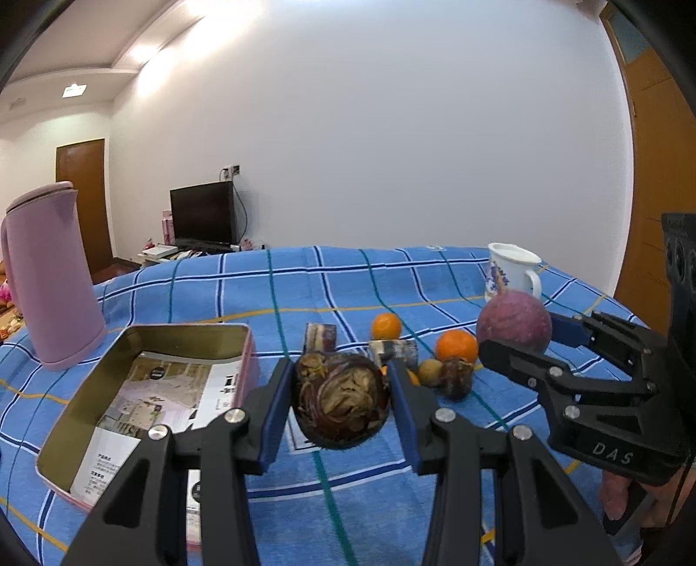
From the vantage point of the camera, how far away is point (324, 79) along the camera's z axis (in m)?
1.158

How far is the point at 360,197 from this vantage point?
1364 mm

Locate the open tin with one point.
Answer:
(244,344)

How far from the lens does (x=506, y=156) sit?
0.972m

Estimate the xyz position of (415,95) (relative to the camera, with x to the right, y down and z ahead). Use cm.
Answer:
(38.1, -104.1, 103.2)

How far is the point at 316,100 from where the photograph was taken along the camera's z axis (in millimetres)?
1228

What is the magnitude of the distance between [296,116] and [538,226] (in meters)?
1.483

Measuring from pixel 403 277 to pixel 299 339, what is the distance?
8.27 inches

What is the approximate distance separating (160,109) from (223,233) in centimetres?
175.0

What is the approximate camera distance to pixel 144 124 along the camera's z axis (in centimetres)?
184.4

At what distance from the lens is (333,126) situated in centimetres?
126.3

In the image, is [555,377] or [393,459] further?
[393,459]

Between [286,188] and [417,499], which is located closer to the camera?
[417,499]

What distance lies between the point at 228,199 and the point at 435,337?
5.428ft

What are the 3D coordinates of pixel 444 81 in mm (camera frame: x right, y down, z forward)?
(524, -1096, 936)

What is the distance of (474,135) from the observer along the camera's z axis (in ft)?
3.283

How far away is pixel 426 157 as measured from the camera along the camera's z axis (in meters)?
1.150

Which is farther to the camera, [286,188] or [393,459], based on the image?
[286,188]
